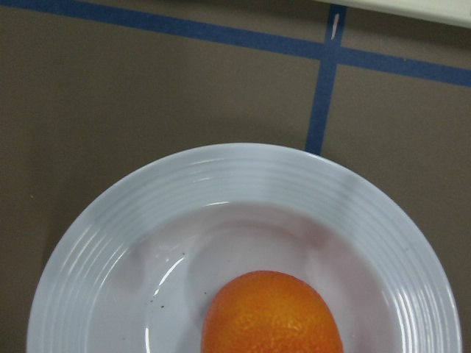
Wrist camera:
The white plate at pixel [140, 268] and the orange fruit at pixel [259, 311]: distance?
6.9 centimetres
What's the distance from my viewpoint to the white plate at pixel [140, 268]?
18.6 centimetres
